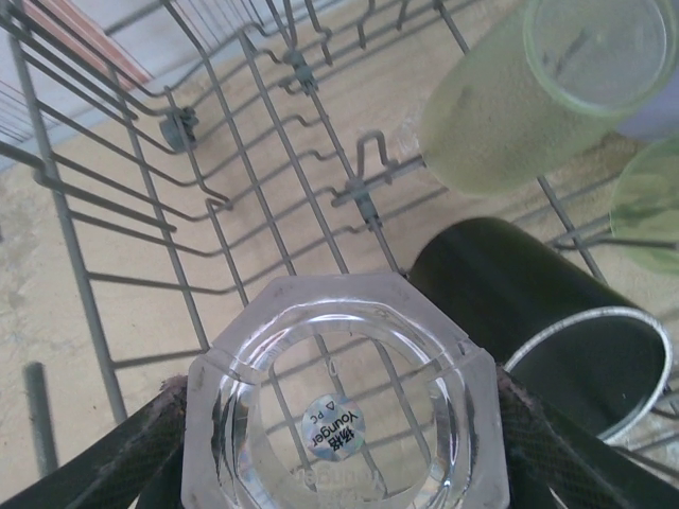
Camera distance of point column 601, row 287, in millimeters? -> About 162 millimeters.
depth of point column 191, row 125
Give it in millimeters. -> About 329 millimeters.
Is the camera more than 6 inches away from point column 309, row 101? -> Yes.
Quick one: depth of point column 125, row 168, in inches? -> About 14.6 inches.
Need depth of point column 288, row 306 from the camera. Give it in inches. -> About 3.5 inches.
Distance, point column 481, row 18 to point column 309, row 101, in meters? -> About 0.151 meters.
